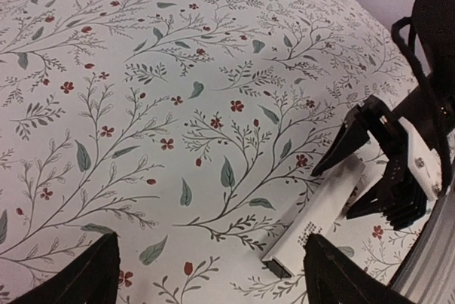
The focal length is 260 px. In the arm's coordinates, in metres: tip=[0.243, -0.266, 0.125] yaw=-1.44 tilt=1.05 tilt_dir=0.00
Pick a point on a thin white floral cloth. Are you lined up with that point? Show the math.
Thin white floral cloth: pixel (163, 98)
Where the gripper would land if lowered vertically: (182, 260)
Offset right in the image ~ -0.030 m
Offset up in the image ~ 0.165 m
Image right, in the arm's axes = (cos(yaw), sin(yaw)) = (cos(-1.44), sin(-1.44)) = (0.130, -0.991)
Image up, in the arm's axes = (-sin(yaw), cos(yaw)) = (0.991, 0.130)
Move = offset right * image right + offset up * image up = -0.030 * (0.130, -0.991) + 0.165 * (0.991, 0.130) = (0.160, 0.051) m
Goal = tip + move = (0.243, -0.266) + (0.160, 0.051) = (0.403, -0.215) m
Length of the move = sqrt(0.160**2 + 0.051**2) = 0.168 m
Lined up (within 0.02 m)? 0.168 >= 0.02, so no
